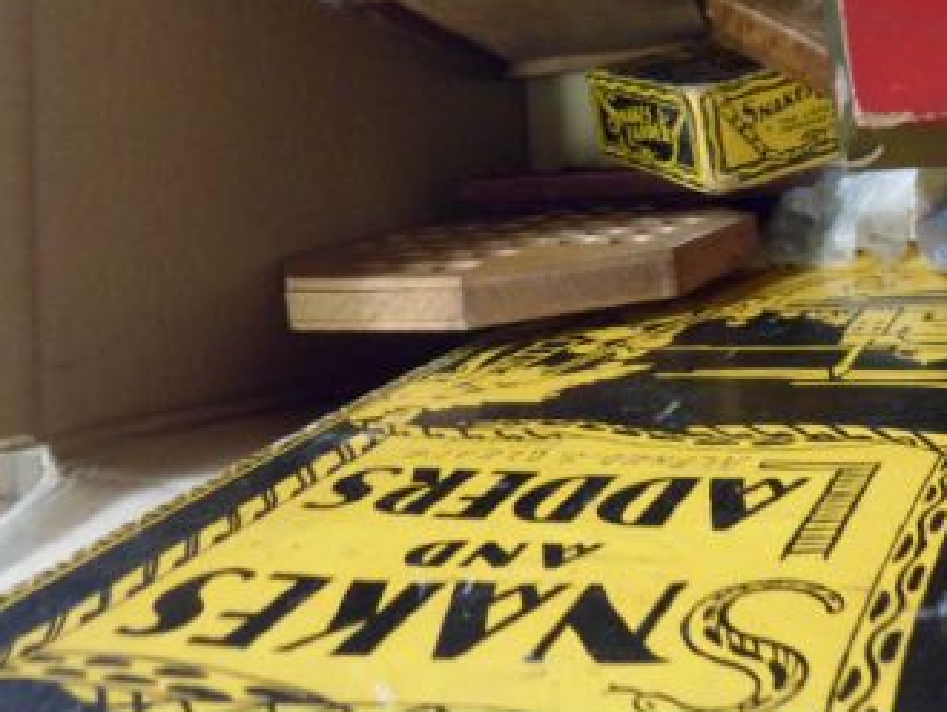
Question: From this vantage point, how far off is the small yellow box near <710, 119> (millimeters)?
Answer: 709

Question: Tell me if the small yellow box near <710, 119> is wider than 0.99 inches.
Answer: yep

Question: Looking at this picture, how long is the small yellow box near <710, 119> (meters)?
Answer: 0.098

